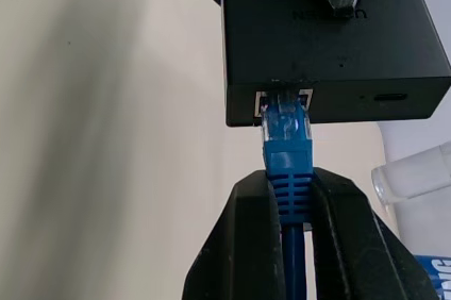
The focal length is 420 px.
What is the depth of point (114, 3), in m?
0.294
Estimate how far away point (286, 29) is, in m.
0.112
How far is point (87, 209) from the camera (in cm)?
21.2
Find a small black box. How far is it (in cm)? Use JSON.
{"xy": [376, 64], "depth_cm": 10.8}
